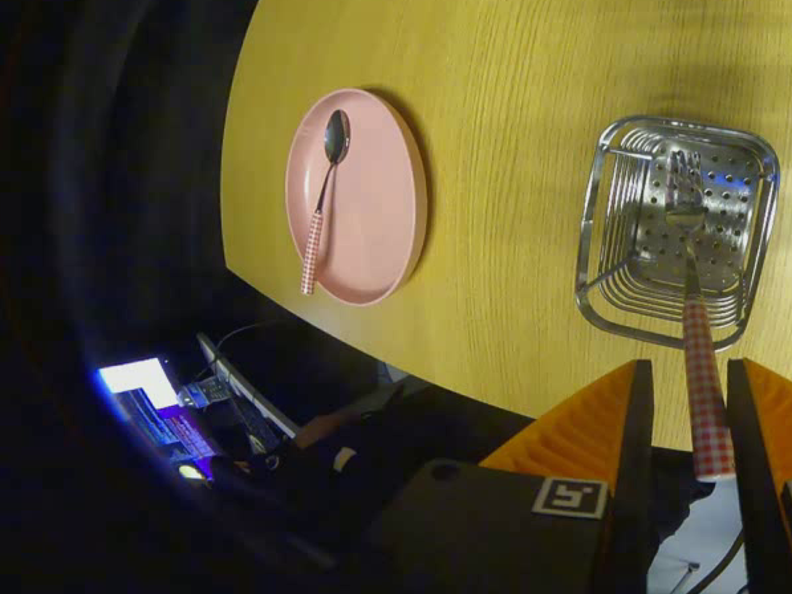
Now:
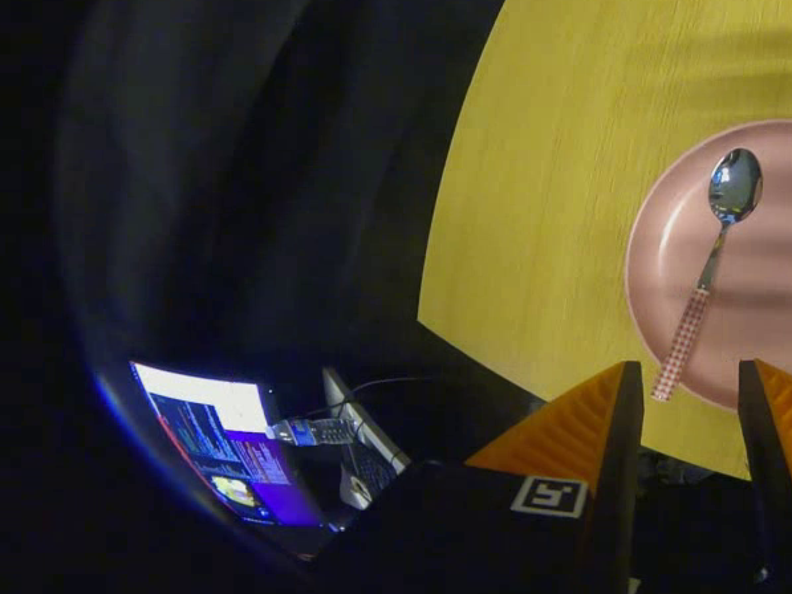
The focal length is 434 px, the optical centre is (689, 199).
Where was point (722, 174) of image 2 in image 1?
[328, 130]
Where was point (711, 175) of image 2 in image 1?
[324, 132]
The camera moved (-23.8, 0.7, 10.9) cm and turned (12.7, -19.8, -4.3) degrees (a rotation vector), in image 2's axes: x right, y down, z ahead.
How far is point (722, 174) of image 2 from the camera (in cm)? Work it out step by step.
Same point in image 1: (328, 130)
Lens distortion: too large to triangulate
Depth by eye ≈ 30.7 cm
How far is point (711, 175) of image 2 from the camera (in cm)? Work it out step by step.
Same point in image 1: (324, 132)
Lens distortion: too large to triangulate
Depth by eye ≈ 31.3 cm
